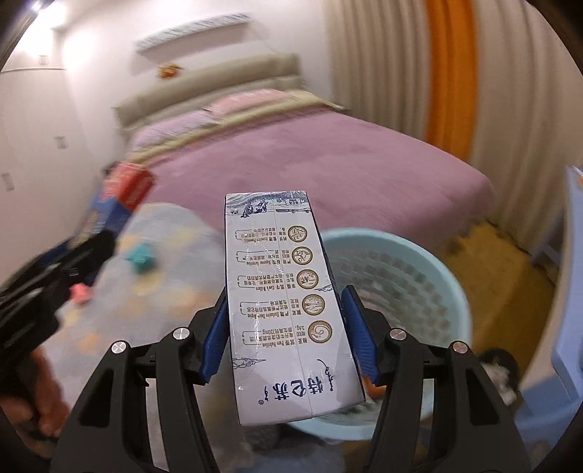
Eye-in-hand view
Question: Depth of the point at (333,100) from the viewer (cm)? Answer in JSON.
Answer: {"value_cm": 231.2}

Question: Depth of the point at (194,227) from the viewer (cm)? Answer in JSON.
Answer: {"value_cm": 34.7}

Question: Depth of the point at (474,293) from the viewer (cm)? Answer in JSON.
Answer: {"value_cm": 85.8}

